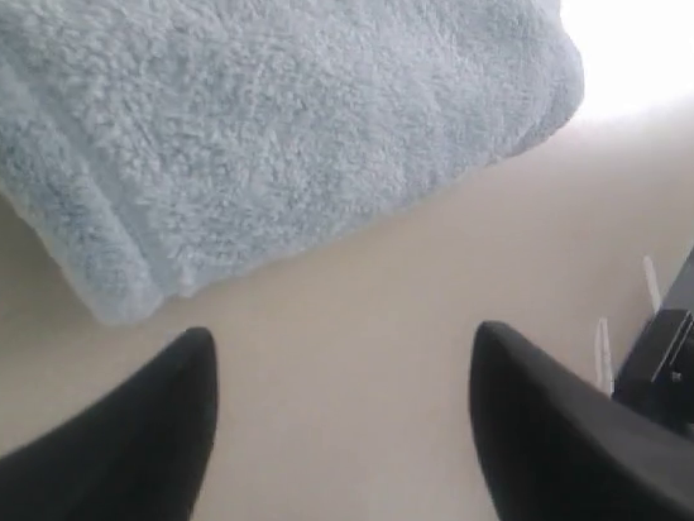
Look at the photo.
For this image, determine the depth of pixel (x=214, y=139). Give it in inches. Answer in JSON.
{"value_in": 6.3}
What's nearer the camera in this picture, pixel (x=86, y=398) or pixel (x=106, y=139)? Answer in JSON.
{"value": "pixel (x=106, y=139)"}
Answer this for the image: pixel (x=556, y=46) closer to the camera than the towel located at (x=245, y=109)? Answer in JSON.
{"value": false}
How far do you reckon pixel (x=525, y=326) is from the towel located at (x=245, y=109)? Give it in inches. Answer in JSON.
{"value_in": 10.4}
